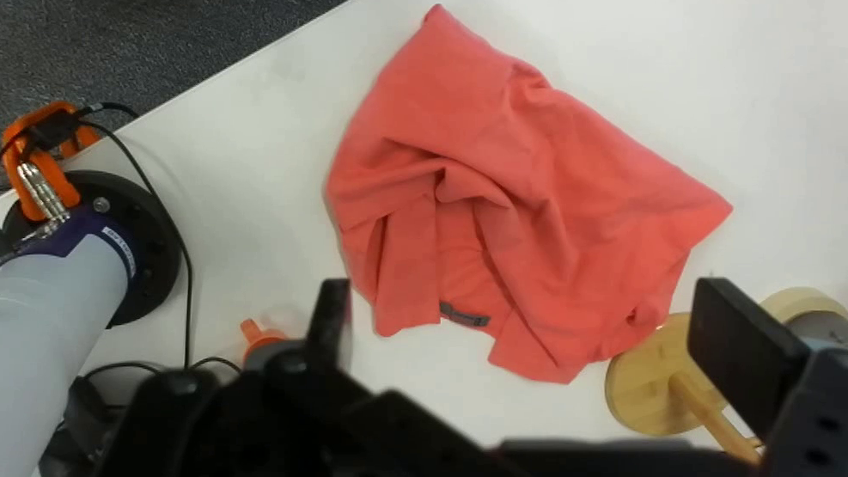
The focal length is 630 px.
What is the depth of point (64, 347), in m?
0.427
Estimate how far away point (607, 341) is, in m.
0.686
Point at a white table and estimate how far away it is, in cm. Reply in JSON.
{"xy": [773, 80], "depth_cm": 62.7}
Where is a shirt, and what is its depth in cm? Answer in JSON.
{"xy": [575, 166], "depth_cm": 61.3}
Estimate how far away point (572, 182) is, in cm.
61.7
